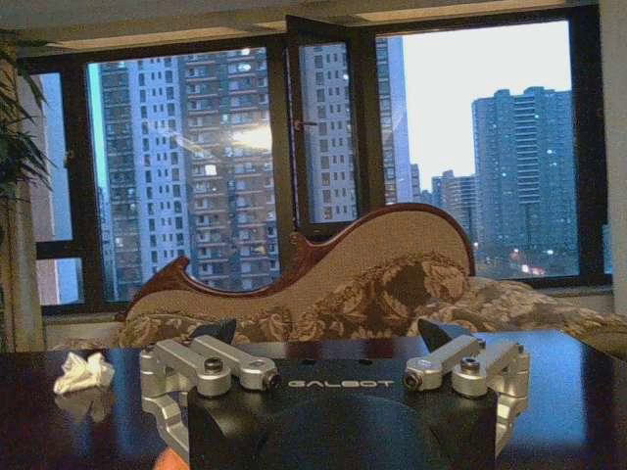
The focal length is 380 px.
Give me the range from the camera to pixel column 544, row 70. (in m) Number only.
2.39

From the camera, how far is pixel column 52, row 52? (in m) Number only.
2.45

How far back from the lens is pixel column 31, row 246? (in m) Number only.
2.35

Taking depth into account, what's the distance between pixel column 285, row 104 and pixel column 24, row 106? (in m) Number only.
1.63

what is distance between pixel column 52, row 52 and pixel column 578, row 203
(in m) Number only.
3.47

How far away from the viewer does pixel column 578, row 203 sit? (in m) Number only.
2.38

